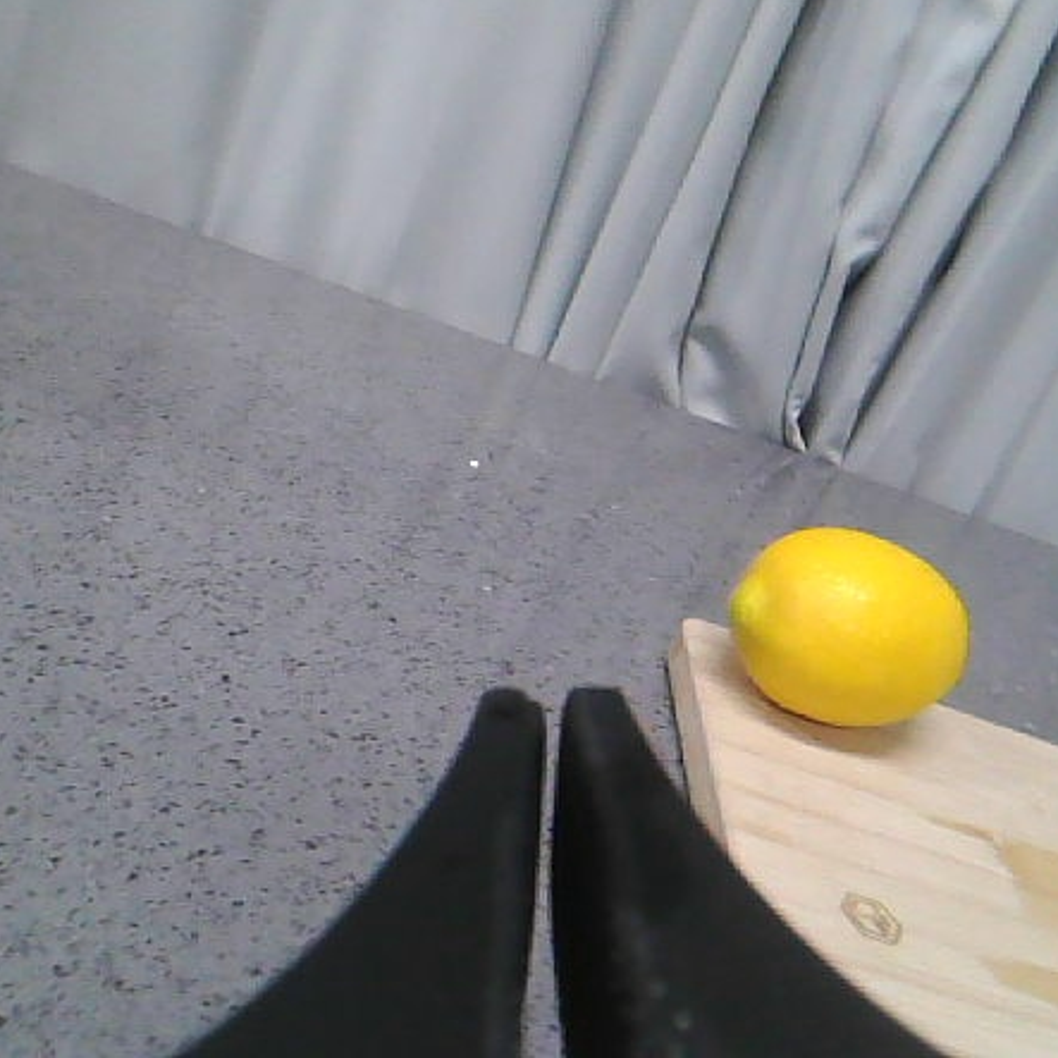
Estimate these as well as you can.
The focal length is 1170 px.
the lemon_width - 80 mm
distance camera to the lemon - 358 mm
